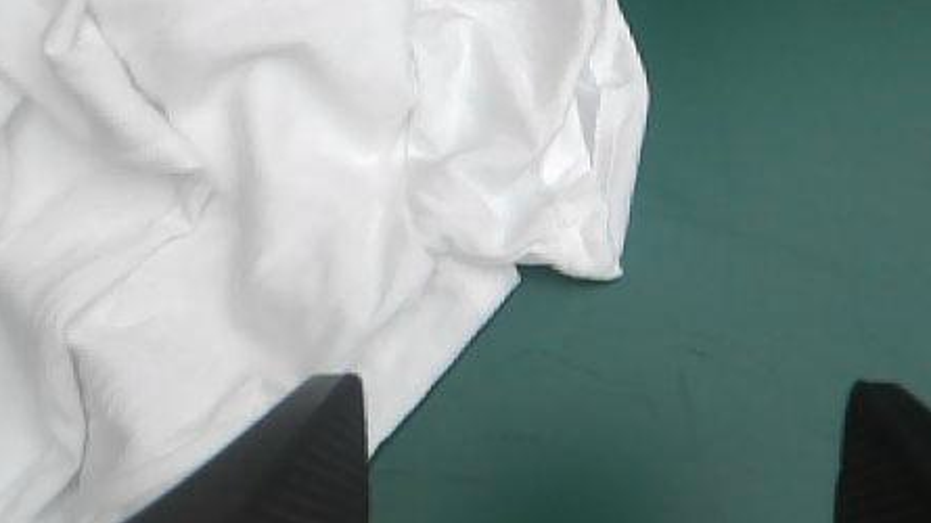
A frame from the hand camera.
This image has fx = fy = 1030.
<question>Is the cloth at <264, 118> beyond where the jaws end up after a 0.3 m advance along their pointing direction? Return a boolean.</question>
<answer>False</answer>
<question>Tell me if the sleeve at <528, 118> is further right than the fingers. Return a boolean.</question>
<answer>False</answer>
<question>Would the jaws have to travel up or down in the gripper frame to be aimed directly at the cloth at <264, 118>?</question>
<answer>Down.</answer>
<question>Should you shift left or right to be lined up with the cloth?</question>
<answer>Left.</answer>
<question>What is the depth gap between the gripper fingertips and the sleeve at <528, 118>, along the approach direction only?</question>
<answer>0.234 m.</answer>
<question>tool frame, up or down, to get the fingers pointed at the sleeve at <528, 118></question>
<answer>Down.</answer>
